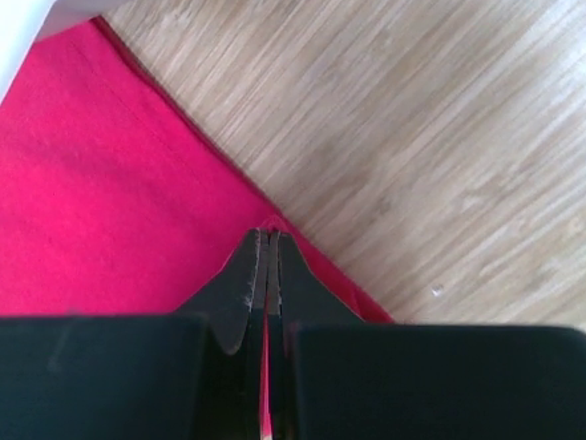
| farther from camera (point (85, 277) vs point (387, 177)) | point (85, 277) |
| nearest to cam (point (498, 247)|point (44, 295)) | point (498, 247) |
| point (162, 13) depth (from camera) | 19.0 cm |
